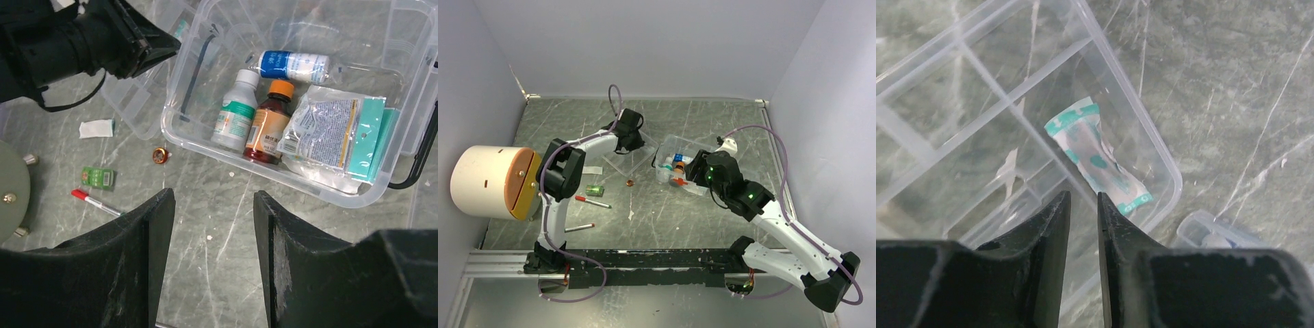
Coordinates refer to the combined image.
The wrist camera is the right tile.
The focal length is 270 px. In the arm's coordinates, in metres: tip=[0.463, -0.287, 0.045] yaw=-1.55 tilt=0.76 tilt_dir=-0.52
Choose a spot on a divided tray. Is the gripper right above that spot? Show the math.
Divided tray: pixel (1101, 48)
Where the gripper would land: (1077, 184)
Offset right in the image ≈ 0.016 m
Offset up in the image ≈ 0.085 m
Image right, in the arm's axes = (cos(yaw), sin(yaw)) = (cos(-1.55), sin(-1.55)) = (0.021, -1.000)
Image up, in the arm's axes = (-sin(yaw), cos(yaw)) = (1.000, 0.021)
Move = offset right · image right + offset up · image up = 0.016 · (0.021, -1.000) + 0.085 · (1.000, 0.021) = (0.085, -0.014) m
Goal = tip + move = (0.463, -0.287) + (0.085, -0.014) = (0.548, -0.301) m
Length of the move = √(0.085² + (-0.014)²) = 0.086 m
Lined up (within 0.02 m)? 0.086 ≥ 0.02, so no
